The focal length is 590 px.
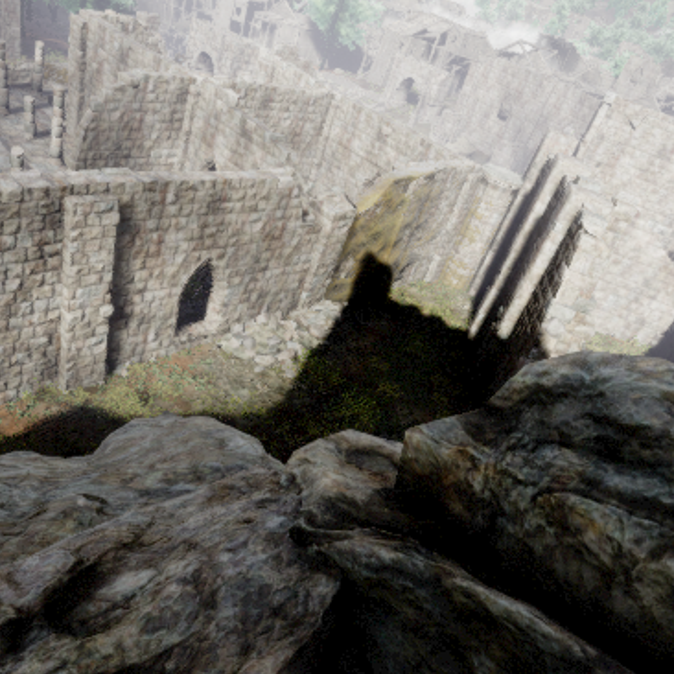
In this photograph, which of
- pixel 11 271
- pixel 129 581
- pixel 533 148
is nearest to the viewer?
pixel 129 581

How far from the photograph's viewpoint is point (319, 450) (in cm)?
369

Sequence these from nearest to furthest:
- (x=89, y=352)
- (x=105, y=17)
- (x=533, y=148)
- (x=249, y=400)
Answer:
1. (x=89, y=352)
2. (x=249, y=400)
3. (x=105, y=17)
4. (x=533, y=148)

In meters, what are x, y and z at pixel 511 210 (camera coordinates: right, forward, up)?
(8.34, 28.90, 6.09)

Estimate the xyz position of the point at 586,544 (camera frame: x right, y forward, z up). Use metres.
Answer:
(0.97, 2.34, -0.81)

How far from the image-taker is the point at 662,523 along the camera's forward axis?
2.23 m

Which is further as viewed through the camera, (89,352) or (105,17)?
(105,17)

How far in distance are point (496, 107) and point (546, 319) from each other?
57462 mm

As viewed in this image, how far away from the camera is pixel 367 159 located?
32.7 meters

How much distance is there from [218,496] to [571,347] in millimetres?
20409

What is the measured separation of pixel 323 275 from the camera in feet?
78.7

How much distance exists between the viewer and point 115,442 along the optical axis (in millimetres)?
6186

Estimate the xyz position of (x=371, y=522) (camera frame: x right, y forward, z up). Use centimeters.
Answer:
(16, 285, -90)

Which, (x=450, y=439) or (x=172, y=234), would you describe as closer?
(x=450, y=439)

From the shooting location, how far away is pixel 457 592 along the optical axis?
89.4 inches

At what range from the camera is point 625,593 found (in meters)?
2.24

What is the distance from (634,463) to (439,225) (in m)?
27.9

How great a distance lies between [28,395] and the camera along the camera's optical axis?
1670 cm

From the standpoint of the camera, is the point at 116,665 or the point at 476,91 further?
the point at 476,91

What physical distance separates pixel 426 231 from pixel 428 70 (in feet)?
173

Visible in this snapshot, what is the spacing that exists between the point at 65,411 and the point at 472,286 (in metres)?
21.2

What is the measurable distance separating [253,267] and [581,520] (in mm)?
19399

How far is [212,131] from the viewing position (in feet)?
85.8
